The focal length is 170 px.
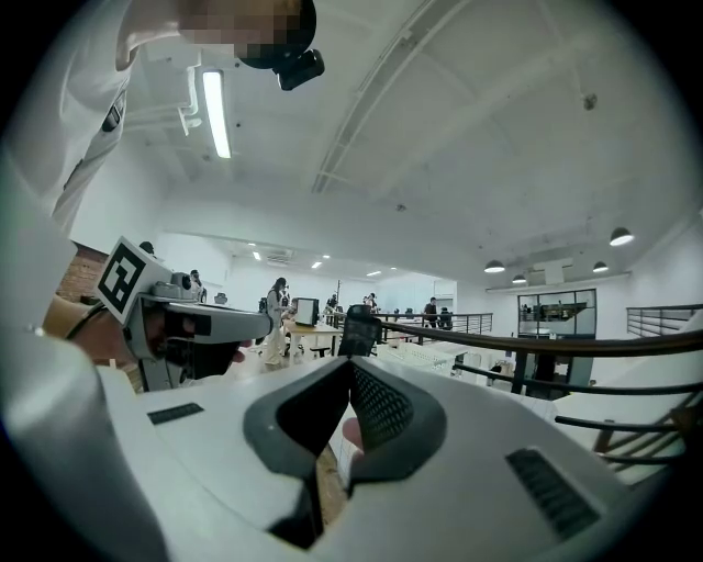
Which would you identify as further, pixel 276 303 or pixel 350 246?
pixel 350 246

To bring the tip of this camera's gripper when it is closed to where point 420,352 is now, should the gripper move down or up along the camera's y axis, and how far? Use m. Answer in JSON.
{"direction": "down", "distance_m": 0.385}

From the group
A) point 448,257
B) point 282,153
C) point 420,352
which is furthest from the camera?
point 448,257

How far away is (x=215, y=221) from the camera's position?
2.337 meters

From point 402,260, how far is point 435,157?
2.337 meters

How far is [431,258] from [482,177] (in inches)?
95.02

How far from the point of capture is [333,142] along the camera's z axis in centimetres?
191.4

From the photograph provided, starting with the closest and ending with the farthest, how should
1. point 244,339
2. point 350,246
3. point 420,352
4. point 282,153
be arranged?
point 244,339 < point 420,352 < point 282,153 < point 350,246

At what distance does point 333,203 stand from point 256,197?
4.950 feet

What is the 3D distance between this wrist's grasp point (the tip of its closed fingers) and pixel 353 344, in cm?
172.6

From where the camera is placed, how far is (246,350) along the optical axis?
2.904 metres

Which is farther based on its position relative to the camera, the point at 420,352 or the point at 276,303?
the point at 276,303

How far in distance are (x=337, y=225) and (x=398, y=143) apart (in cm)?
185.3

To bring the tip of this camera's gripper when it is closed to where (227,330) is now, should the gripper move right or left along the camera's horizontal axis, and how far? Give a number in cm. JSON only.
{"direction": "left", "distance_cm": 11.4}

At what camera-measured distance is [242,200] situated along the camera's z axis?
2.535 metres

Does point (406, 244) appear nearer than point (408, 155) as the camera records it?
No

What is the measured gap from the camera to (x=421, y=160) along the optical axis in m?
2.271

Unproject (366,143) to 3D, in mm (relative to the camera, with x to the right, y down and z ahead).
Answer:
(200, -2012, 2062)

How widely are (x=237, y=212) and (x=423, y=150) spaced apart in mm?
3303

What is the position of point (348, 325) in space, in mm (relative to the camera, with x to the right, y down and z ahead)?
(-48, 546, 1821)

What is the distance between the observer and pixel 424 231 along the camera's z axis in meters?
4.131

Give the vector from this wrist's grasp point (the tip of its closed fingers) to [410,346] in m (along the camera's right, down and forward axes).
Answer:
(0.358, 0.370, 0.829)

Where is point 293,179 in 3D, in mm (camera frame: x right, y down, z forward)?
(-1125, -1868, 2769)

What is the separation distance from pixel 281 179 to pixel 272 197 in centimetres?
38.5

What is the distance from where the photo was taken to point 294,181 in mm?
2827

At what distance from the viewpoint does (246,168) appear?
233.7cm

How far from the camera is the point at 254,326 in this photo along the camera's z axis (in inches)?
5.95
